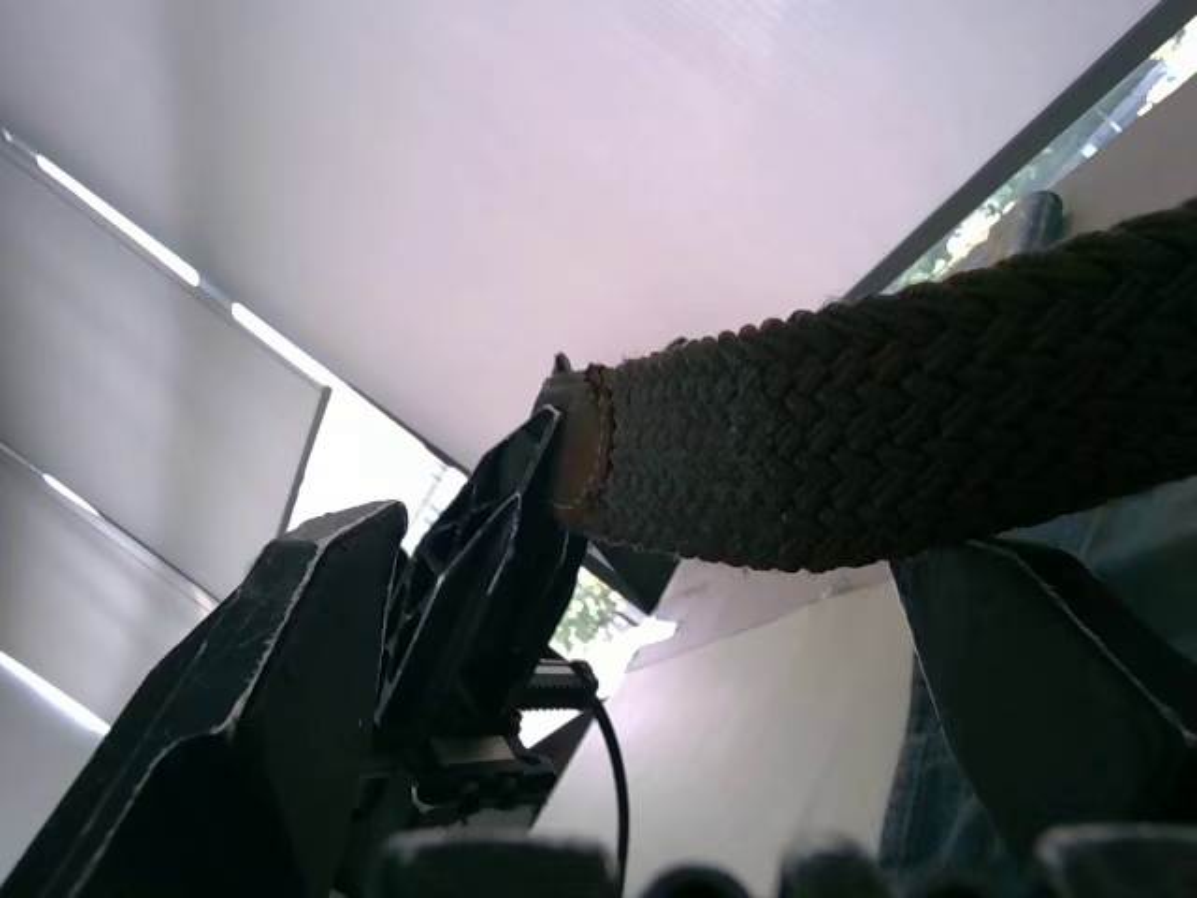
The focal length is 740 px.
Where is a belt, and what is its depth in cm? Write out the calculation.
Location: (881, 429)
Opposite edges: (861, 300), (923, 548)
Apparent size = √((923 − 861)² + (548 − 300)²) = 256 px
Actual size ≈ 2.4 cm
Depth = focal length × actual size ÷ apparent size = 740 × 2.4 ÷ 256 = 6.9 cm
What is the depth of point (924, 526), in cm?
6.8
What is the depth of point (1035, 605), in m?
0.07
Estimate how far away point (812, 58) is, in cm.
81.1
